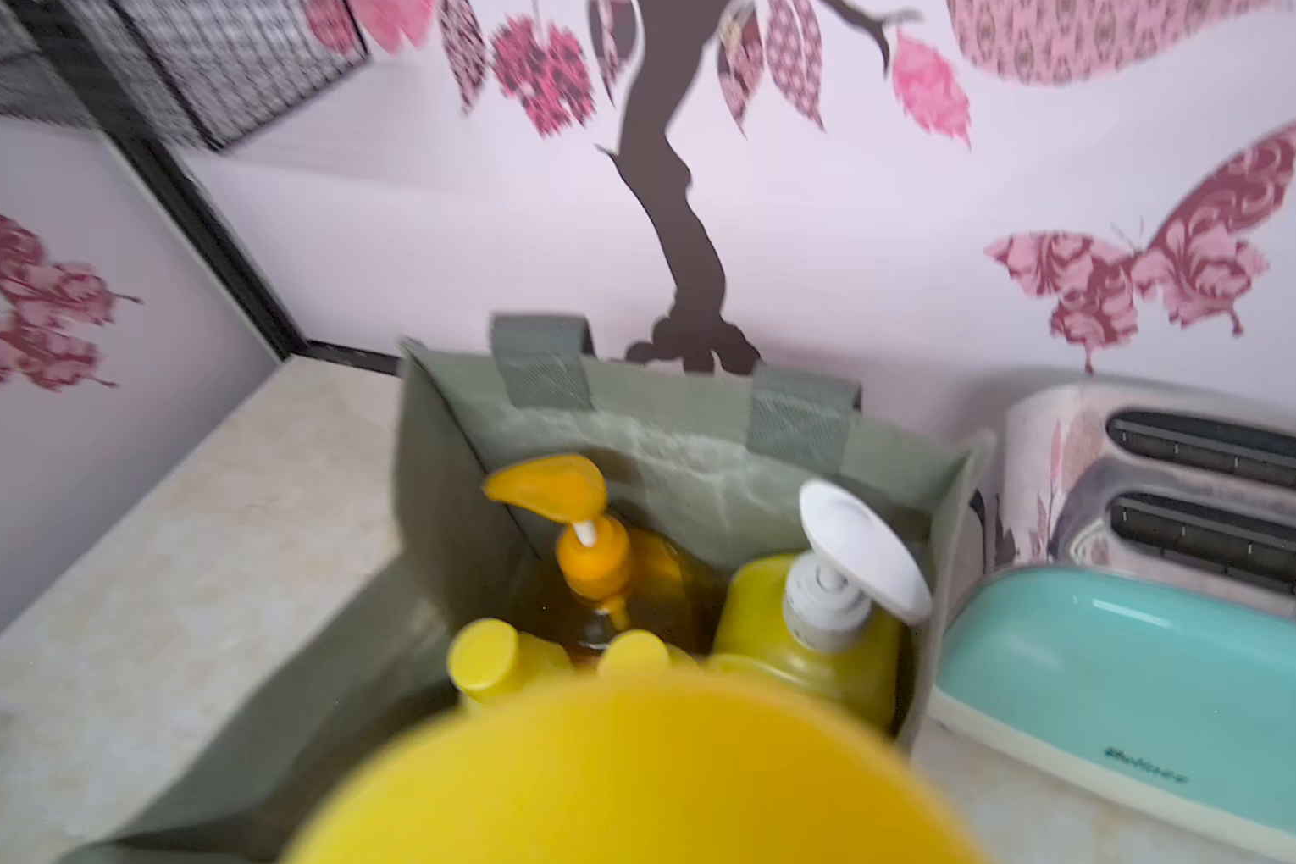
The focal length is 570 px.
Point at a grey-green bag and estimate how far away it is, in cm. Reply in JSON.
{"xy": [704, 448], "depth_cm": 26.0}
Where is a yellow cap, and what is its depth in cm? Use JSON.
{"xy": [556, 484], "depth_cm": 25.5}
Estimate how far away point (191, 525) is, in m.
0.609
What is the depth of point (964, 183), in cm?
40.7
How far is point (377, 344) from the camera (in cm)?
75.0
